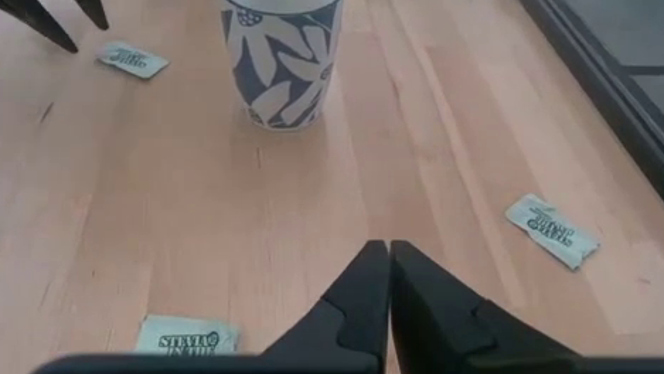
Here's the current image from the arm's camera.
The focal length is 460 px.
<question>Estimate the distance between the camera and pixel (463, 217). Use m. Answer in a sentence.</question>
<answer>The camera is 0.330 meters from pixel (463, 217).</answer>
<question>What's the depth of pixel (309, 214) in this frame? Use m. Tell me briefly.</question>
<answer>Roughly 0.321 meters from the viewpoint.</answer>
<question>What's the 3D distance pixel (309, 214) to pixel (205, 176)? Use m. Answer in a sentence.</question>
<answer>That's roughly 0.082 meters.</answer>
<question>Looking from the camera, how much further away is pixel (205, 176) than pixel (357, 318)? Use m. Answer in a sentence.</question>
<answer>Depth difference is 0.266 meters.</answer>
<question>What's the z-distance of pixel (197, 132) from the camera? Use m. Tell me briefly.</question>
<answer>Close to 0.364 meters.</answer>
